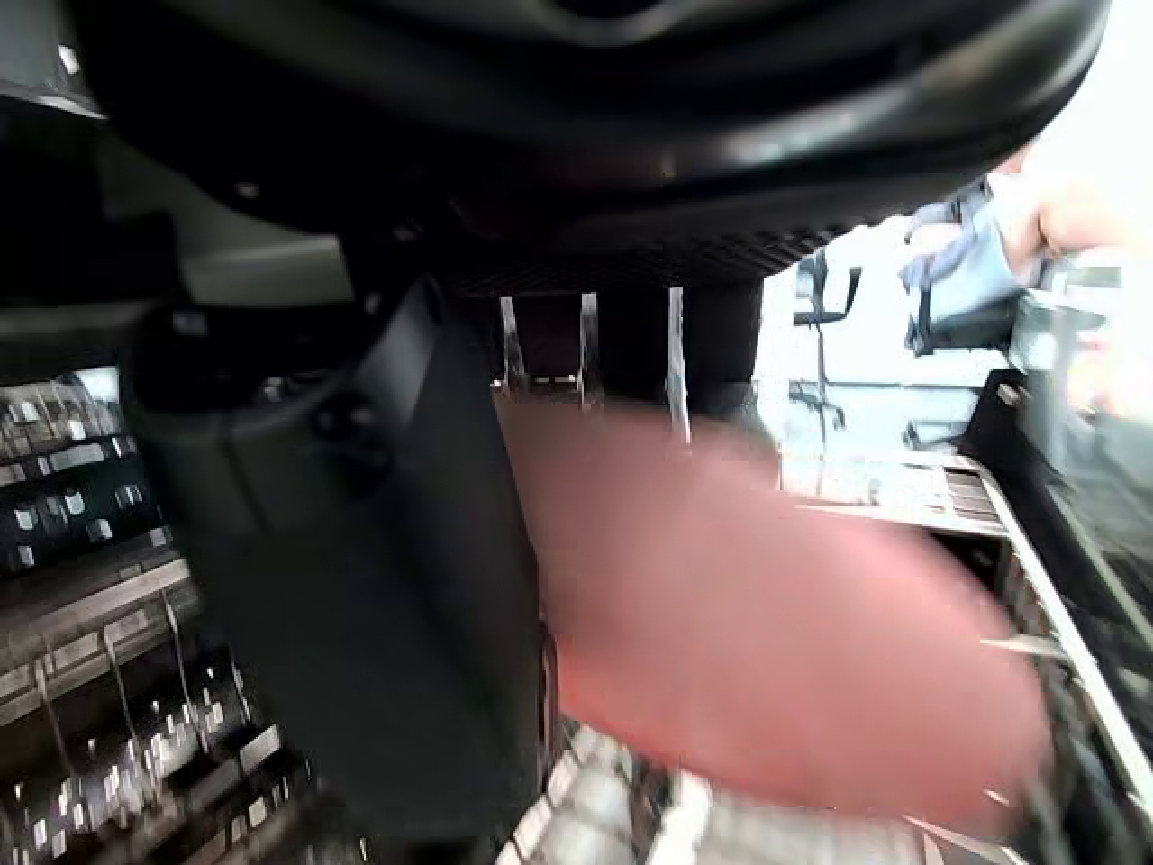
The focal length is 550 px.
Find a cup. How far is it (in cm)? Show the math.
Location: (757, 615)
Edges: (673, 767), (810, 509)
Apparent size = √((810 − 673)² + (767 − 509)²) = 292 px
Physical size ≈ 5.1 cm
Distance = focal length × physical size ÷ apparent size = 550 × 5.1 ÷ 292 = 9.6 cm
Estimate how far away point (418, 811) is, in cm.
7.4
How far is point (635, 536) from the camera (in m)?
0.09
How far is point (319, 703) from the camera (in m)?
0.06
